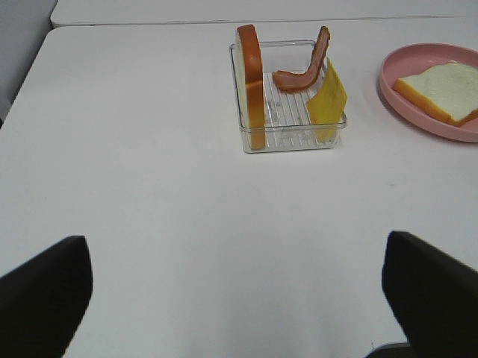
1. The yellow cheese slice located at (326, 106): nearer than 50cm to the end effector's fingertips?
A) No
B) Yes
B
